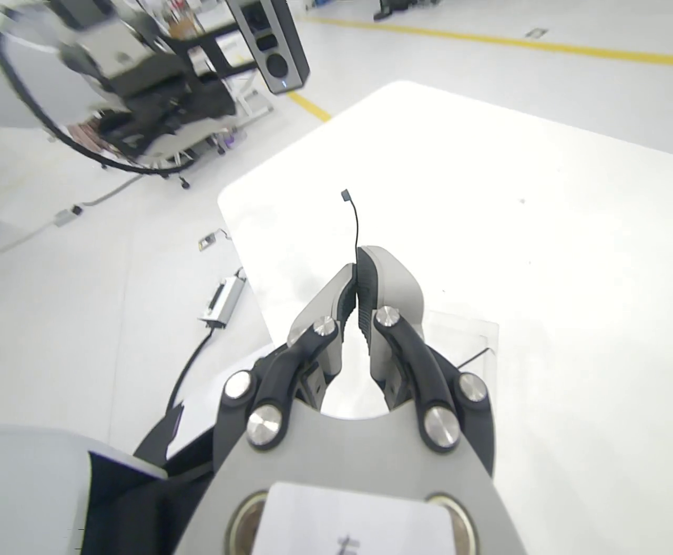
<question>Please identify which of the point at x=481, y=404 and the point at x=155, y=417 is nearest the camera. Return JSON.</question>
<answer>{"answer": "point at x=481, y=404"}</answer>
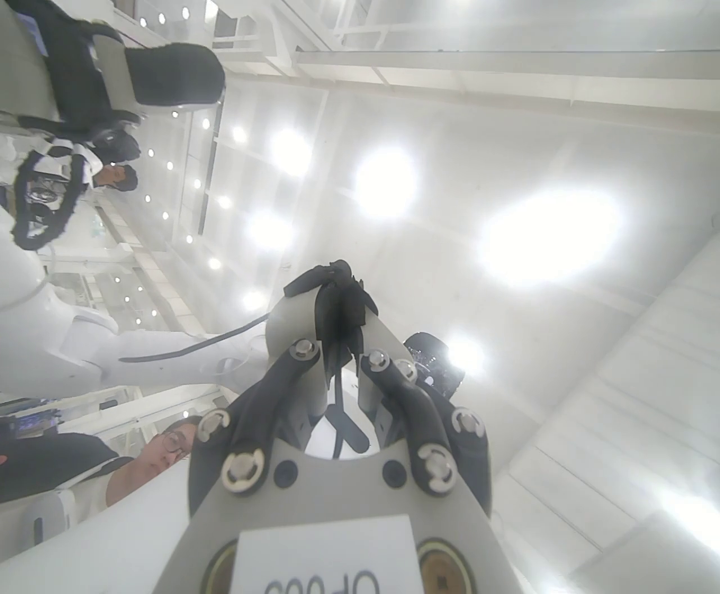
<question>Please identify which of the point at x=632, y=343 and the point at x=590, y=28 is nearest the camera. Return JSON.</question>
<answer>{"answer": "point at x=590, y=28"}</answer>
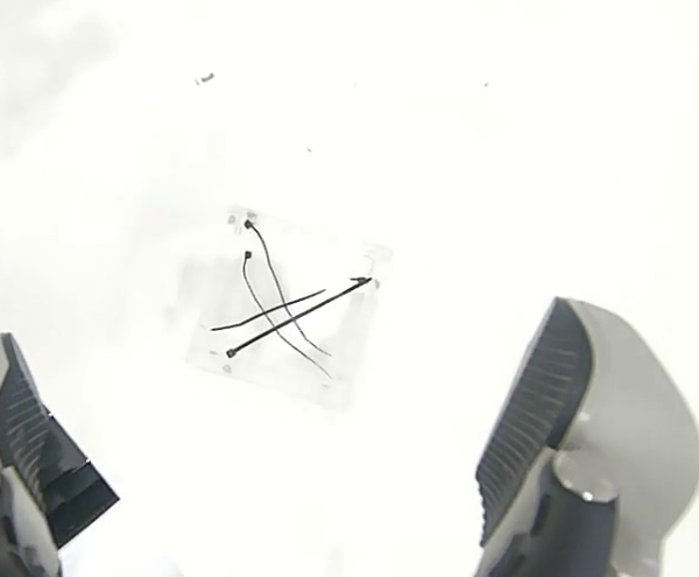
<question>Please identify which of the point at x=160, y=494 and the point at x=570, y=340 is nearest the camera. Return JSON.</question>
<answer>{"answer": "point at x=570, y=340"}</answer>
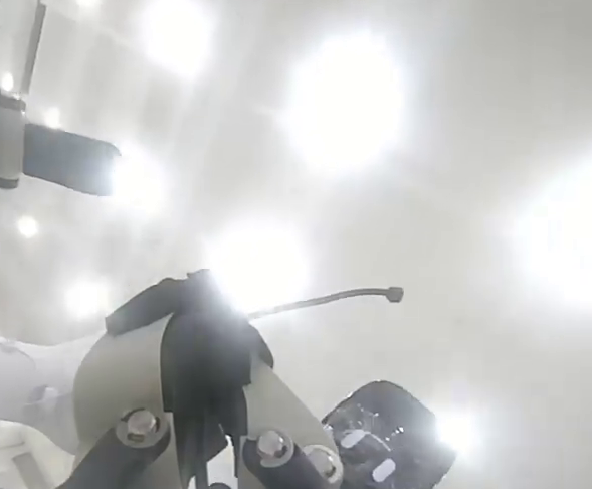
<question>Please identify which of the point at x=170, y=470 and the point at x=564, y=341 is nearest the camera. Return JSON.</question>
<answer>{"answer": "point at x=170, y=470"}</answer>
